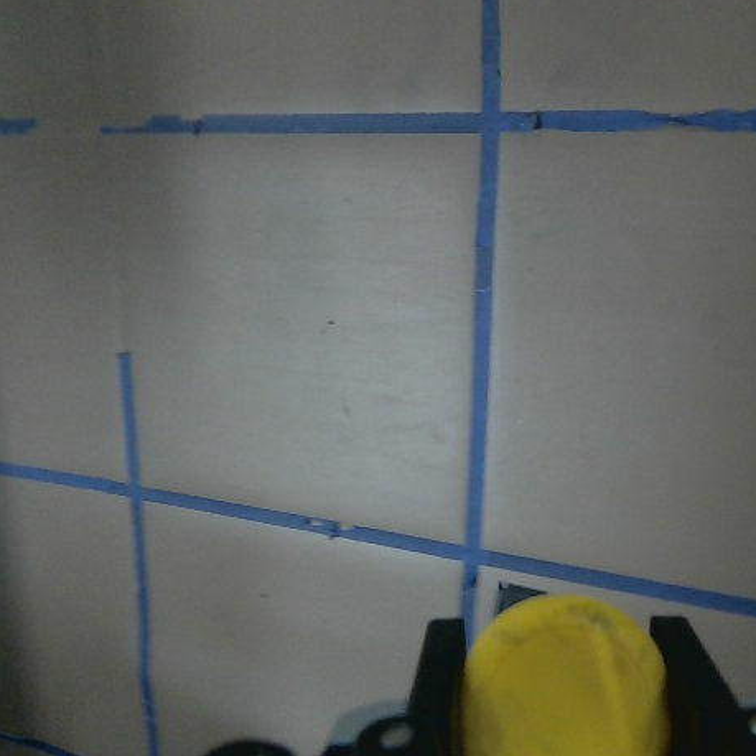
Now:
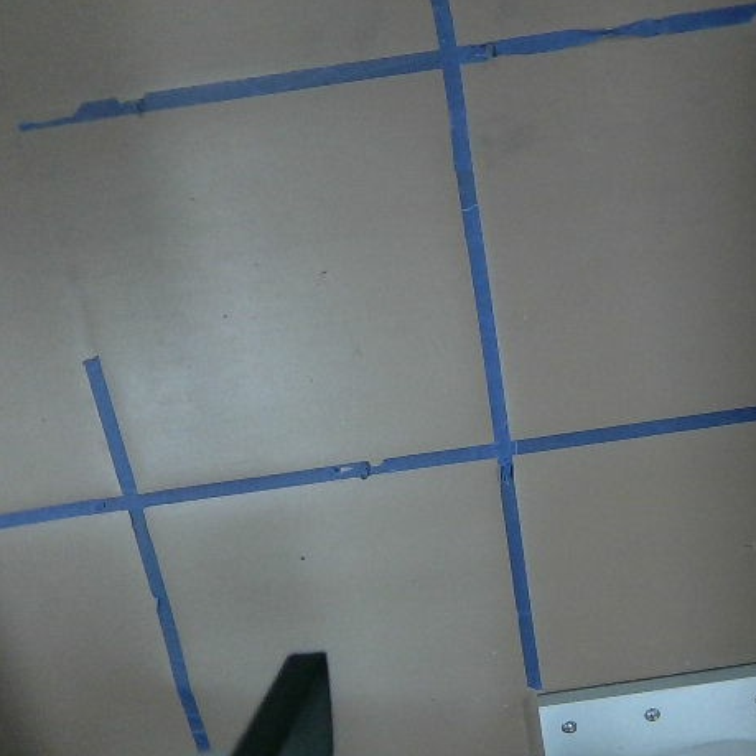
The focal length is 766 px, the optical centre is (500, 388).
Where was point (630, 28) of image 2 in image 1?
[699, 121]
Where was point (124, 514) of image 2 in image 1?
[127, 501]
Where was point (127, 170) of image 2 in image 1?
[178, 184]
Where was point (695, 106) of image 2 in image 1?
out of view
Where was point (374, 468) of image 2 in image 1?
[343, 531]
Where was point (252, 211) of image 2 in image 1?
[276, 246]
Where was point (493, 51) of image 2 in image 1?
[538, 122]
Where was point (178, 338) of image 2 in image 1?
[194, 352]
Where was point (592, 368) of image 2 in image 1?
[585, 498]
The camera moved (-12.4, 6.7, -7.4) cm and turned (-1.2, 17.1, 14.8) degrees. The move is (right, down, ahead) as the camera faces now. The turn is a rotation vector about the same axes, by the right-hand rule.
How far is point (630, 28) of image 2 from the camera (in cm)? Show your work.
In image 1: (699, 121)
Lens distortion: small
Without the rotation = (699, 121) rotated by (1.2, -17.1, -14.8) degrees = (394, 96)
Disparity in x = 394 − 630 = -236 px
Pixels from centre = 394 − 500 = -106 px
Depth = (focal length × move right − pixels from centre × move ahead) / disparity = (766 × (-12.4) − (-106) × (-7.4)) / (-236) = (-9498.4 − 784.4) / (-236) = -10282.8 / (-236) = 43.6 cm
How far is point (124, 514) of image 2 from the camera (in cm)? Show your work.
In image 1: (127, 501)
Lens distortion: small
Without the rotation = (127, 501) rotated by (1.2, -17.1, -14.8) degrees = (-156, 652)
Disparity in x = -156 − 124 = -280 px
Pixels from centre = -156 − 500 = -656 px
Depth = (focal length × move right − pixels from centre × move ahead) / disparity = (766 × (-12.4) − (-656) × (-7.4)) / (-280) = (-9498.4 − 4854.4) / (-280) = -14352.8 / (-280) = 51.3 cm
